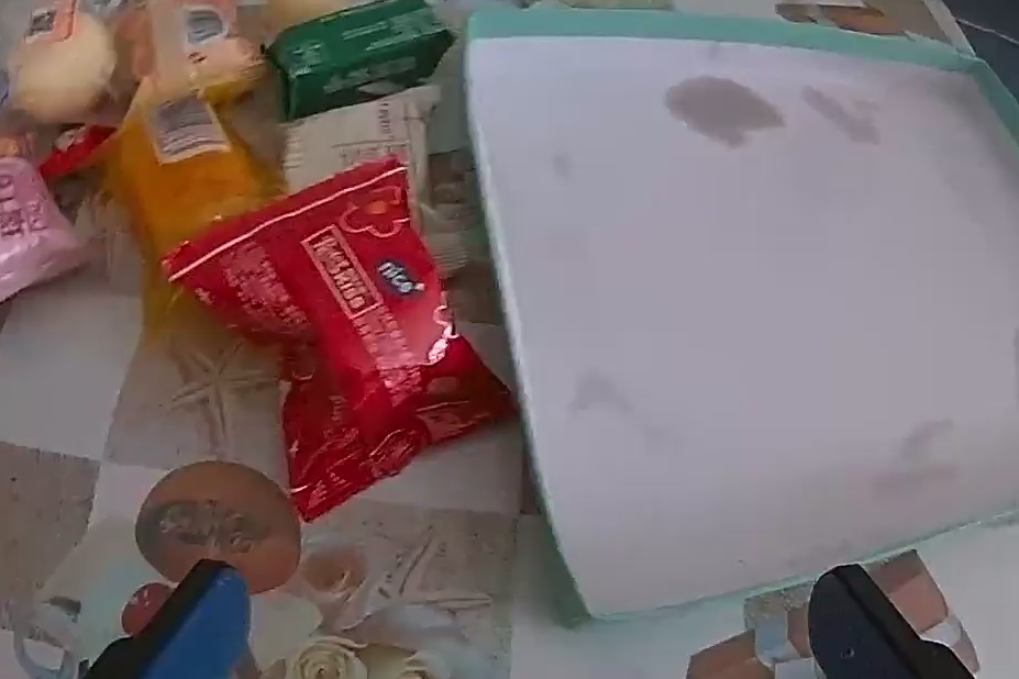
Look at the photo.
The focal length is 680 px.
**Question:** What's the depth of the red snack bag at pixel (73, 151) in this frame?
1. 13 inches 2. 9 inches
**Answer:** 2

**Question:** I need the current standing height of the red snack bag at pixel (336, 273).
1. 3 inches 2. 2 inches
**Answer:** 2

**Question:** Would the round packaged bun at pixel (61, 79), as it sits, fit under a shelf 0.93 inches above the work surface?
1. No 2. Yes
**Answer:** 1

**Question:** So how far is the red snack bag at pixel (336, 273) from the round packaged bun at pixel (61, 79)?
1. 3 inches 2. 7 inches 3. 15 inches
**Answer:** 2

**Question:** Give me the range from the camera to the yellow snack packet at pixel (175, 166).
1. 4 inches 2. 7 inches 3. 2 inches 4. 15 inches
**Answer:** 2

